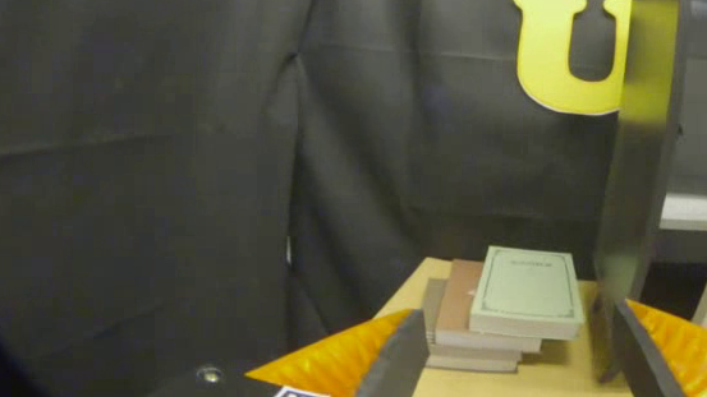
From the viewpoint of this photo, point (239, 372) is 107.7 cm away.
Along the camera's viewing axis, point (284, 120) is 109.9 cm out.
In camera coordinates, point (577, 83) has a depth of 80.8 cm.
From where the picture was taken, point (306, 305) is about 133.8 cm away.
